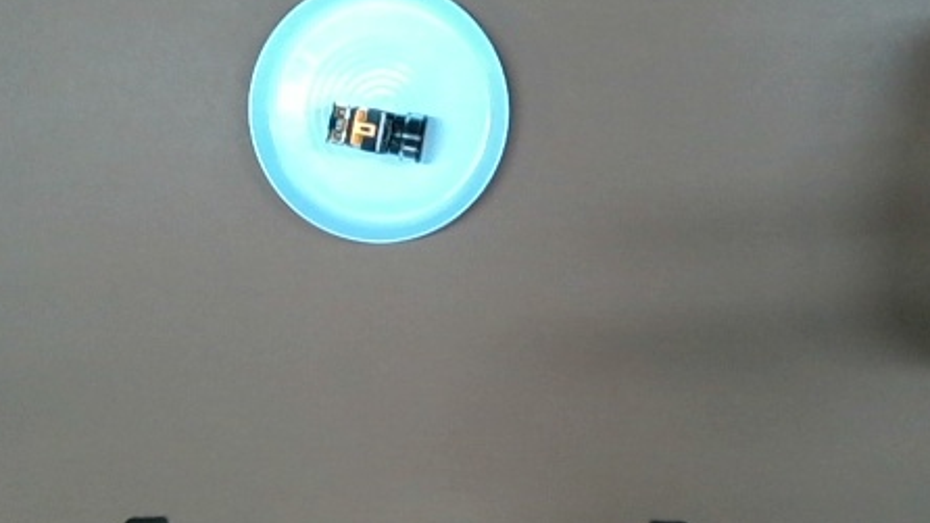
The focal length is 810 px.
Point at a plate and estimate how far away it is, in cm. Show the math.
Position in the image: (413, 34)
Edges: (249, 110), (509, 110)
Apparent size = 509 - 249 = 260 px
Physical size ≈ 18.5 cm
Depth = focal length * physical size / apparent size = 810 * 18.5 / 260 = 57.6 cm
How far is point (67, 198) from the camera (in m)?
0.608
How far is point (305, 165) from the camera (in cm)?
58.9
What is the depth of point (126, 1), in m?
0.584
